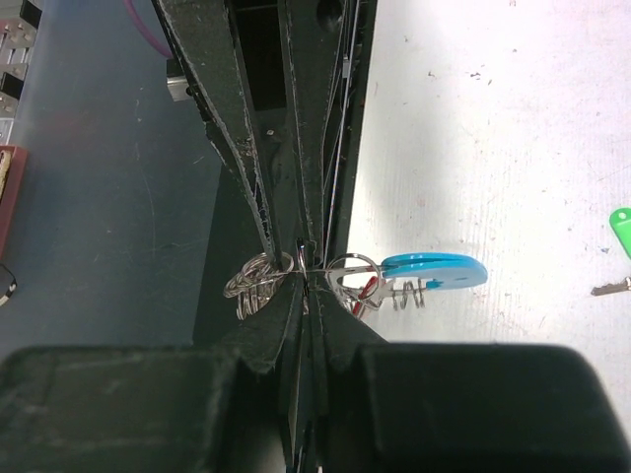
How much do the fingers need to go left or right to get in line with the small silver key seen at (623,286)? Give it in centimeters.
right 25.6
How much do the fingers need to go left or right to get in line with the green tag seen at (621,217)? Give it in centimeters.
right 26.2
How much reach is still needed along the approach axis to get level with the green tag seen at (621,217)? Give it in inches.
5.4
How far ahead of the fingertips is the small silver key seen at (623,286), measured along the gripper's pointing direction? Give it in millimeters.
89
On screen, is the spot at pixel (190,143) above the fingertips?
yes
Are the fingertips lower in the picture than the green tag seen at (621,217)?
yes
